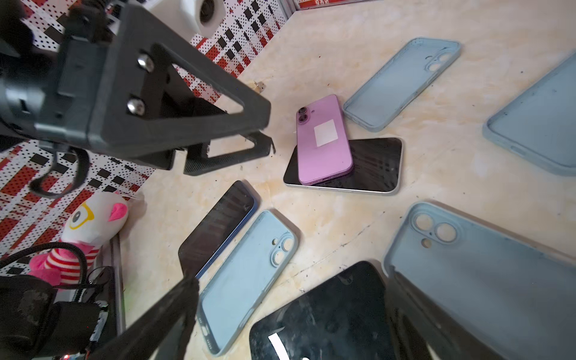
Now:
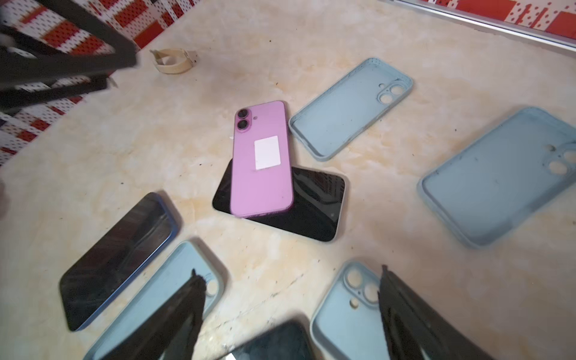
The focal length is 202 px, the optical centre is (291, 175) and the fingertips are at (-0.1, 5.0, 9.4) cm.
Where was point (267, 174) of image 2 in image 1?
[327, 148]
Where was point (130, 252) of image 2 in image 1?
[224, 225]
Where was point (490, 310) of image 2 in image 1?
out of view
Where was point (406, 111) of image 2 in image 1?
[459, 71]
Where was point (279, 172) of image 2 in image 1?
[338, 145]
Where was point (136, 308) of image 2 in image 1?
[230, 265]
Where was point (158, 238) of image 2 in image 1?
[243, 213]
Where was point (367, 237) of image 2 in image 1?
[433, 184]
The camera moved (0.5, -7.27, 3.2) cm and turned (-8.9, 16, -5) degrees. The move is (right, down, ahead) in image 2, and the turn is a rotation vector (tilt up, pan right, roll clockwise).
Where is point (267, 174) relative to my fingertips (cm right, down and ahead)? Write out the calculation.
Same point in image 1: (327, 148)
Lens distortion: small
Without the rotation = (327, 148) rotated by (8.9, -16, 5) degrees = (274, 116)
Shift in y = 116 - 174 = -58 px
Pixels from centre = 116 - 175 = -59 px
Depth = (focal length * move down - pixels from centre * move ahead) / shift = (202 * (-7.27) - (-59) * 3.2) / (-58) = (-1468.54 - (-188.8)) / (-58) = -1279.74 / (-58) = 22.1 cm
Right of the camera = (x - centre x) * depth / focal length = (267 - 291) * 22.1 / 202 = -2.6 cm
Down from the camera = (y - centre y) * depth / focal length = (174 - 175) * 22.1 / 202 = -0.1 cm
Offset = (right, down, depth) - fingertips = (-2.6, -0.1, 22.1) - (-0.1, 5.0, 9.4) = (-2.5, -5.1, 12.7) cm
If I closed now, would that point be between the fingertips? no
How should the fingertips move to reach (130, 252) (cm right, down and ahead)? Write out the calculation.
Same point in image 1: (224, 225)
Lens distortion: small
Without the rotation = (224, 225) rotated by (8.9, -16, 5) degrees = (152, 188)
Shift in y = 188 - 252 = -64 px
Pixels from centre = 188 - 175 = 13 px
Depth = (focal length * move down - pixels from centre * move ahead) / shift = (202 * (-7.27) - 13 * 3.2) / (-64) = (-1468.54 - 41.6) / (-64) = -1510.14 / (-64) = 23.6 cm
Right of the camera ≈ -18.9 cm
Down from the camera ≈ 8.5 cm
Offset = (right, down, depth) - fingertips = (-18.9, 8.5, 23.6) - (-0.1, 5.0, 9.4) = (-18.8, 3.5, 14.2) cm
If I closed now, would that point be between the fingertips? no
